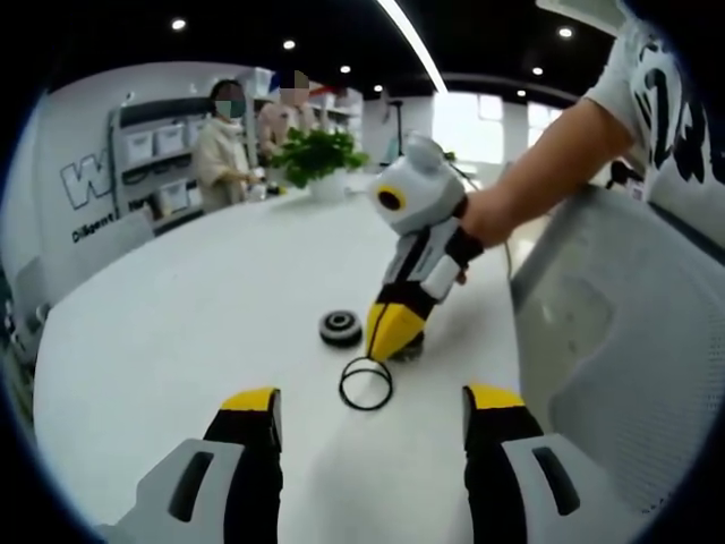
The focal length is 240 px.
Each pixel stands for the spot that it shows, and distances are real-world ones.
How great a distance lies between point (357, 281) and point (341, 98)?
4.528 meters

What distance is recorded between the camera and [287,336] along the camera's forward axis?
0.244m

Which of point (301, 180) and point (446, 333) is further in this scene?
point (301, 180)

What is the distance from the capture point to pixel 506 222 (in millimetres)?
214

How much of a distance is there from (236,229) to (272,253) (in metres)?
0.295

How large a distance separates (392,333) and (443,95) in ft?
18.555

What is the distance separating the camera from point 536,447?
0.046 m

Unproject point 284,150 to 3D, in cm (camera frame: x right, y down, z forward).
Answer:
(-30.9, -47.3, 76.3)

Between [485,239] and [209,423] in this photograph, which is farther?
[485,239]

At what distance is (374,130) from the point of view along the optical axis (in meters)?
4.536

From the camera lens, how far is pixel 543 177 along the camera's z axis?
0.621ft

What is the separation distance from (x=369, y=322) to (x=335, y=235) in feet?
1.148

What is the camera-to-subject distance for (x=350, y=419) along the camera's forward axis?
0.160m

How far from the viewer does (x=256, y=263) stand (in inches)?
16.22

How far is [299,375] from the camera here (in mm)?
198

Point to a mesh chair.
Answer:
(612, 330)

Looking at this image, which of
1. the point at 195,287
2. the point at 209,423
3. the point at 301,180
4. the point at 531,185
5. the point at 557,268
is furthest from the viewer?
the point at 301,180

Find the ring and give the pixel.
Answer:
[367, 382]

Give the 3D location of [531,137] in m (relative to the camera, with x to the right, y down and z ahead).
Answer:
(3.416, -2.934, 3.528)
